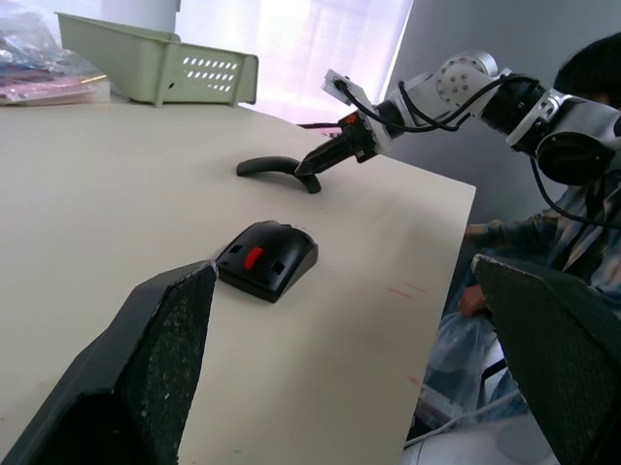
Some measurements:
**Question:** Please tell me whether the spot at pixel <540, 239> or the spot at pixel <227, 362> is farther from the camera.
**Answer:** The spot at pixel <540, 239>.

**Question:** Please give distance of the spot at pixel <555, 391> from the spot at pixel <227, 362>.
**Answer:** 167 mm.

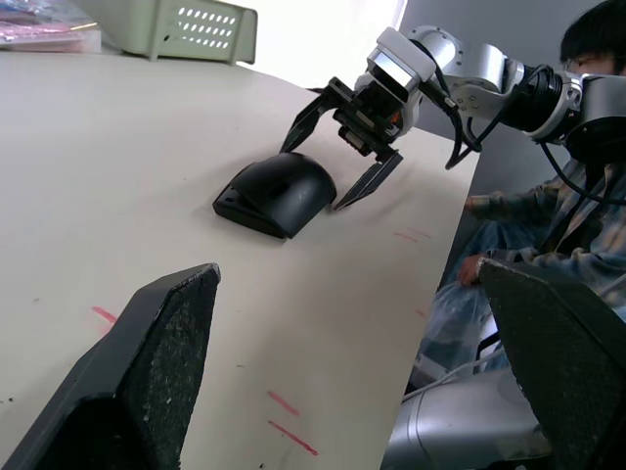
**Question:** Please tell me whether the spot at pixel <406, 48> or the spot at pixel <497, 292> is farther from the camera.
**Answer:** The spot at pixel <406, 48>.

**Question:** Please give distance of the spot at pixel <243, 319> from the spot at pixel <406, 48>.
**Answer:** 247 mm.

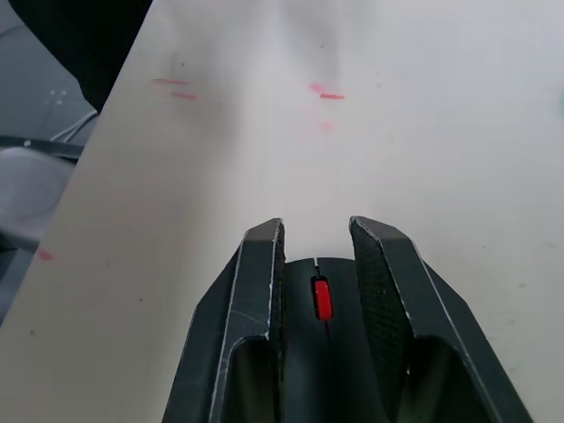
**Question:** Please tell me whether the spot at pixel <231, 166> or the spot at pixel <338, 16> is farther from the camera.
**Answer:** The spot at pixel <338, 16>.

**Question:** Please give distance of the spot at pixel <338, 135> from the spot at pixel <403, 324>.
**Answer:** 144 mm.

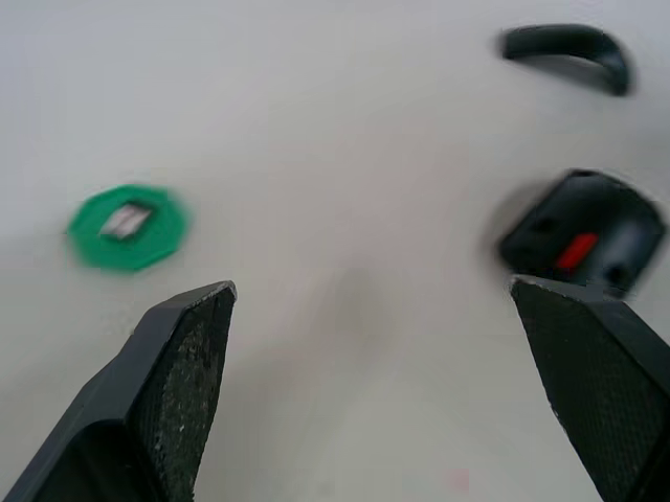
**Question:** Please tell me whether the spot at pixel <623, 384> or the spot at pixel <605, 236> is farther from the camera.
**Answer:** The spot at pixel <605, 236>.

**Question:** Please give distance of the spot at pixel <170, 443> from the spot at pixel <623, 384>.
**Answer:** 71 mm.

